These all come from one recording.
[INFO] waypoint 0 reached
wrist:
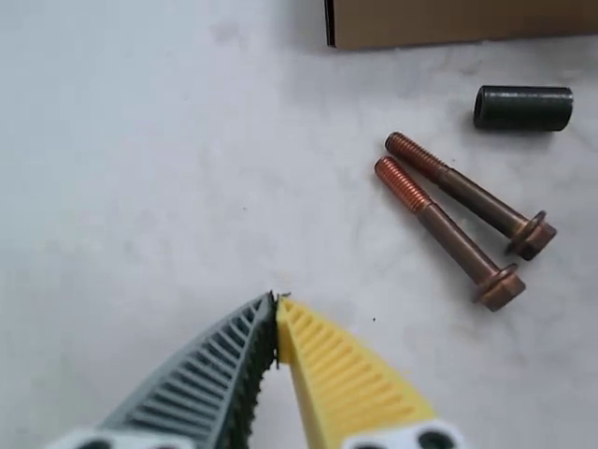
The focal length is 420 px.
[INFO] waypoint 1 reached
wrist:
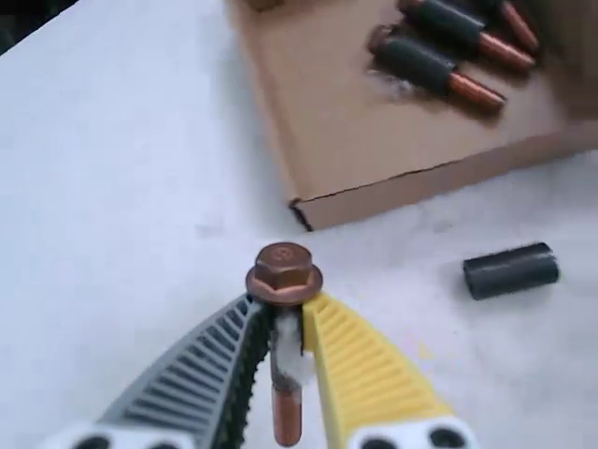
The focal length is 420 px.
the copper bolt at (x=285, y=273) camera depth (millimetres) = 120
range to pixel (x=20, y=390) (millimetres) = 237
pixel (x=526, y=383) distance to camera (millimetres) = 179
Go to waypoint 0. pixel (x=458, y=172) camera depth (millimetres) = 174
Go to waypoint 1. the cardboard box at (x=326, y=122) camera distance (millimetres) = 238
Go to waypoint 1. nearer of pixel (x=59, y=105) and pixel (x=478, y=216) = pixel (x=478, y=216)
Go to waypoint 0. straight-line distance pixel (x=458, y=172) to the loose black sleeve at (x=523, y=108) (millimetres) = 38
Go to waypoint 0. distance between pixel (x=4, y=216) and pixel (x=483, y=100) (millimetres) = 227
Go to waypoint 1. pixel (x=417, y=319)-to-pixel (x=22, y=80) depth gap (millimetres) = 116
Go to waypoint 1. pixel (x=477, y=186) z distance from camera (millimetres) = 208
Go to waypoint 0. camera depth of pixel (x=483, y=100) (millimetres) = 178
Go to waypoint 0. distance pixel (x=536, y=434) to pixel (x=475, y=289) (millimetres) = 52
